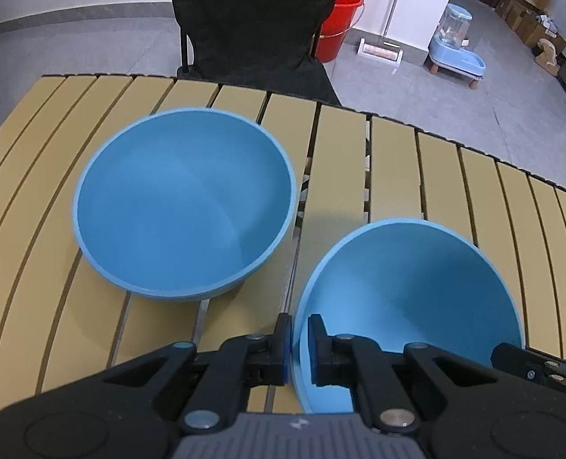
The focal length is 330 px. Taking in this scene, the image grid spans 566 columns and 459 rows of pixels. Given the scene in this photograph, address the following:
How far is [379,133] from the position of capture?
0.343 meters

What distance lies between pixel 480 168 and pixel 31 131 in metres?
0.540

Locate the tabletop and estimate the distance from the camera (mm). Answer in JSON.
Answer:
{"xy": [459, 184], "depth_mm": 324}

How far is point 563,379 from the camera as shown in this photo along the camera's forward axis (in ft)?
0.369

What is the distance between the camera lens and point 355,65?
1.255m

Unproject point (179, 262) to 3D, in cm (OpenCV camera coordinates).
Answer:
(-7.9, 2.5, 24.7)

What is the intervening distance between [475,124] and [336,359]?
4.683 ft

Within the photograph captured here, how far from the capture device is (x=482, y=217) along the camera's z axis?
0.305 meters

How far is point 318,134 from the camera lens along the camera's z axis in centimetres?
33.2

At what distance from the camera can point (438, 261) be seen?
0.615 feet

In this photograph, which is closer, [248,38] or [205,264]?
[205,264]

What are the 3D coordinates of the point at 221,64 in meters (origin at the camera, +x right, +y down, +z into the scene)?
(-0.143, -0.374, 0.680)

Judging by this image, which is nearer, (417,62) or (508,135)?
(508,135)

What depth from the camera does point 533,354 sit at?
5.36 inches

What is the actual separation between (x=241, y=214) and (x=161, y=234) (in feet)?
0.218

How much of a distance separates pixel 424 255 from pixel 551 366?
10.5 centimetres

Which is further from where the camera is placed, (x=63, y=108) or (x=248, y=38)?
(x=248, y=38)

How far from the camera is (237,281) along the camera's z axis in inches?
6.95
